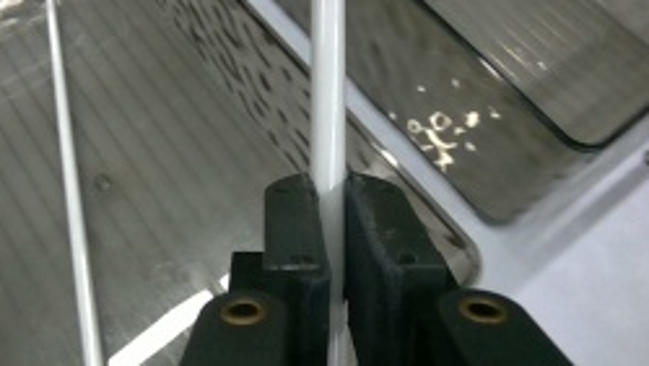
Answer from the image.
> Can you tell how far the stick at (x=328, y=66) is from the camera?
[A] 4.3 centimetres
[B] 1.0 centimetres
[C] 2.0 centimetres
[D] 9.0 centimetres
D
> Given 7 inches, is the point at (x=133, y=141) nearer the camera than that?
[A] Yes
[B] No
B
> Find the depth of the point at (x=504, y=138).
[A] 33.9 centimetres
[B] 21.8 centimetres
B
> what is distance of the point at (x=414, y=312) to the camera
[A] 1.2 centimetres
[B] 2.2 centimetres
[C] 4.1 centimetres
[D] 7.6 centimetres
D
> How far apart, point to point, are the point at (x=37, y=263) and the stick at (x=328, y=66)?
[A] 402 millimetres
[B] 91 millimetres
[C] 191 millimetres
C
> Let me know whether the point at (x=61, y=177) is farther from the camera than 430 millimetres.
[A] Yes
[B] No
B
